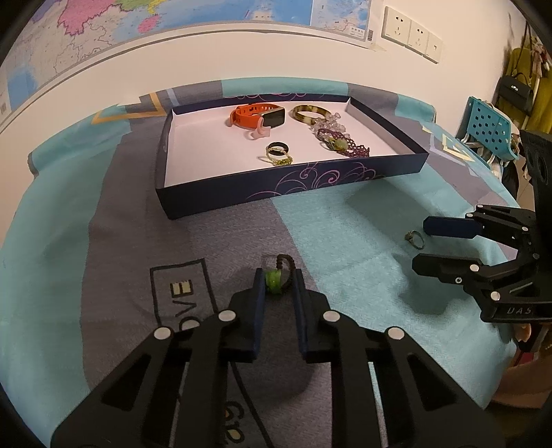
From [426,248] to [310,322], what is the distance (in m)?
0.142

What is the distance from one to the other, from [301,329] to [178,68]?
0.386 metres

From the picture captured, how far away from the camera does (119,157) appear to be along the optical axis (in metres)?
0.204

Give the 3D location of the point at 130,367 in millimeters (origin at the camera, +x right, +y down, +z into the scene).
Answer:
(-49, 48, 45)

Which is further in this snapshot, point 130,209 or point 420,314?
point 130,209

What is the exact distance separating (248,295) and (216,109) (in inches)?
10.49

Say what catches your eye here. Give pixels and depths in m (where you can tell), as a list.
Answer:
- teal chair [488, 127]
- dark blue tray [275, 182]: 0.164 m
- green bead [275, 280]: 0.118 m
- black ring [277, 148]
- orange watch [259, 116]: 0.232 m

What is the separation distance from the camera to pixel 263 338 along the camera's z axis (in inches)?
4.13

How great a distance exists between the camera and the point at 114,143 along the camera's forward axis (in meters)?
0.229

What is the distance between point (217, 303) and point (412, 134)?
419 millimetres

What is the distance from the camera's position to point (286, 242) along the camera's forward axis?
0.149m

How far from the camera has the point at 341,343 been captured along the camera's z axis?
62 millimetres

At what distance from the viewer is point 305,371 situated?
0.094 metres

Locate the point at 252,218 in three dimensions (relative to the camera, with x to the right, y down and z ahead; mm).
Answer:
(-19, -3, 161)

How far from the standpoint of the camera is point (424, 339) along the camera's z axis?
0.336ft

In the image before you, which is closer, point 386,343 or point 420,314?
point 386,343

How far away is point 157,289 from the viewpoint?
0.116 meters

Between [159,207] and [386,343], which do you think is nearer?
[386,343]
